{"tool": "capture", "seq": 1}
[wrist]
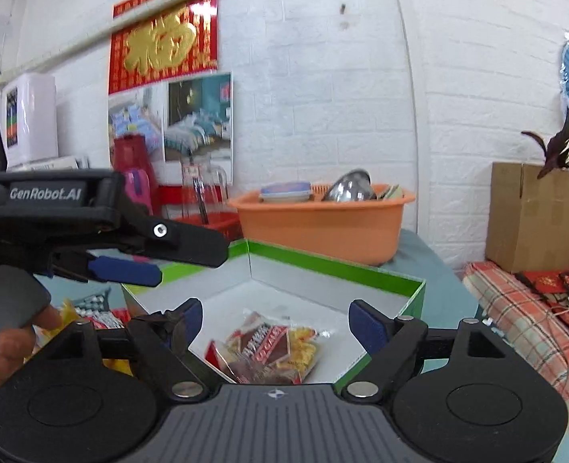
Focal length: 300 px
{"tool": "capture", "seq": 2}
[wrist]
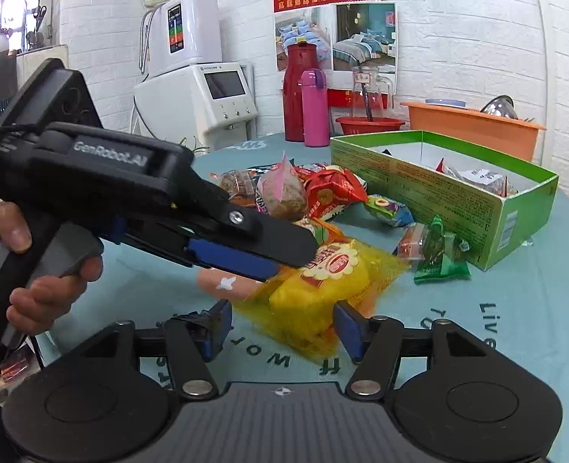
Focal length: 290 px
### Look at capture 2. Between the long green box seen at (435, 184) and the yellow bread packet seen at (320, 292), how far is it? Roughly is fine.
6 inches

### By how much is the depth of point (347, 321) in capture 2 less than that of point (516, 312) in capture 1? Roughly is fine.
11 inches

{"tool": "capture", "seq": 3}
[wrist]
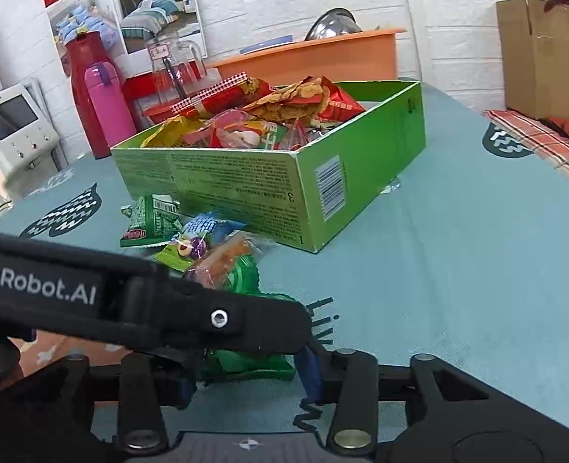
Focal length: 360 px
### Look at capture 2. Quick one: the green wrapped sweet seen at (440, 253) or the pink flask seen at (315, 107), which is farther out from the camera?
The pink flask

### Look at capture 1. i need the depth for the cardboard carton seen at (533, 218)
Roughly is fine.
18 inches

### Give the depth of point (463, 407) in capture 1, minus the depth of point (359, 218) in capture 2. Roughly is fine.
-10 inches

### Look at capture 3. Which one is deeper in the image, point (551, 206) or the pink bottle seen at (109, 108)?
The pink bottle seen at (109, 108)

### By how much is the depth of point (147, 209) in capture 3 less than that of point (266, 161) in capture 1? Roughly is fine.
15 inches

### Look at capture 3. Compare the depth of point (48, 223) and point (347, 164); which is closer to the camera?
Point (347, 164)

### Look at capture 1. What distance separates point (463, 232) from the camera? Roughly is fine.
25 inches

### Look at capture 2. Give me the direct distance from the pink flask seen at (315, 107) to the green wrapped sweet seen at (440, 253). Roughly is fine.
20 inches

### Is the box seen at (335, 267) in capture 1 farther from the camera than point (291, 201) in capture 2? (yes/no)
Yes

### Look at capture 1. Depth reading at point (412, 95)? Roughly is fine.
22 inches

